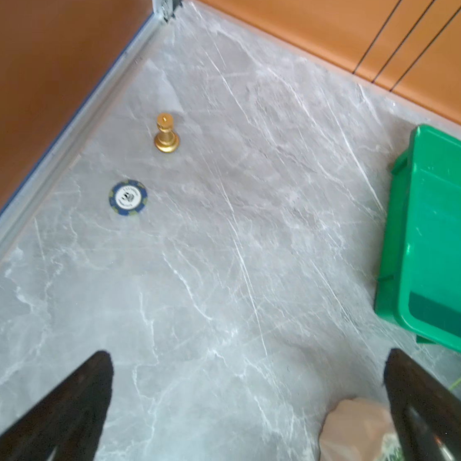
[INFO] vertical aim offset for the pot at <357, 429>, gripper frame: Down by 174 millimetres.
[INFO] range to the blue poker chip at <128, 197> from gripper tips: 266 millimetres.
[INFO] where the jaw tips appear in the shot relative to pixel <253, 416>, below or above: Above.
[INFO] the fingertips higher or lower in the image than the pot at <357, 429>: Higher.
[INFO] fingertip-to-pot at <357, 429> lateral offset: Right by 90 millimetres.
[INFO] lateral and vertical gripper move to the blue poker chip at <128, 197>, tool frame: Left by 138 millimetres, then down by 46 millimetres.
